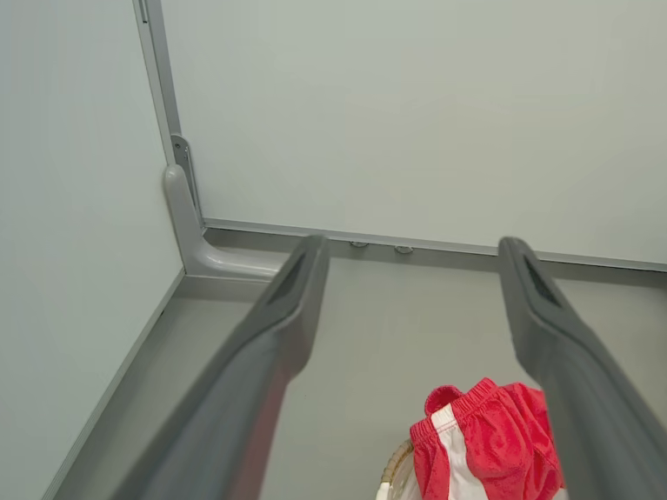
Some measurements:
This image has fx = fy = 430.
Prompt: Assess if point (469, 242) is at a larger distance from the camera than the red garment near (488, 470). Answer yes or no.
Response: Yes.

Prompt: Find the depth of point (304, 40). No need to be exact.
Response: Around 60 centimeters.

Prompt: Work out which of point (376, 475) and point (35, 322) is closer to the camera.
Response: Point (35, 322).

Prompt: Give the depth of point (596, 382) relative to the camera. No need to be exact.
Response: Around 6 centimeters.

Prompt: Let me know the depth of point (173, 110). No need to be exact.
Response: Around 69 centimeters.

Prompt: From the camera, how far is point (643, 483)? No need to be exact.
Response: Around 5 centimeters.

